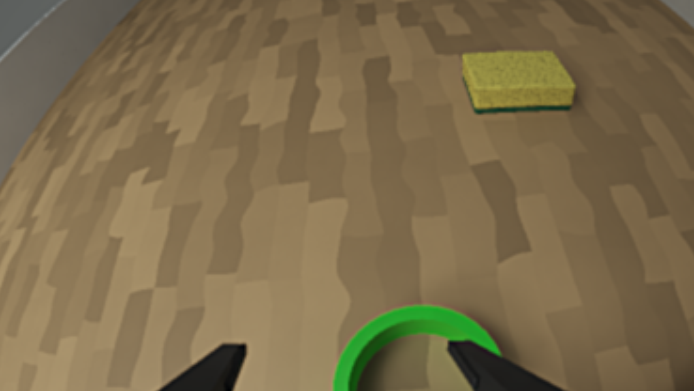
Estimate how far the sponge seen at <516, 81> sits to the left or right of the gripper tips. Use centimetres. 16 right
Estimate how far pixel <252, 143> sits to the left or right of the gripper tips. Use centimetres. 8 left
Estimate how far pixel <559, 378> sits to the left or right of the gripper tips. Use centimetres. 13 right
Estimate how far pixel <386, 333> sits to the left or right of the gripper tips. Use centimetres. 3 right
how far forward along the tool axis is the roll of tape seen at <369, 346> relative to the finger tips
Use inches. 3
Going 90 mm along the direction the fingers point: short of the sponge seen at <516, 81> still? Yep.
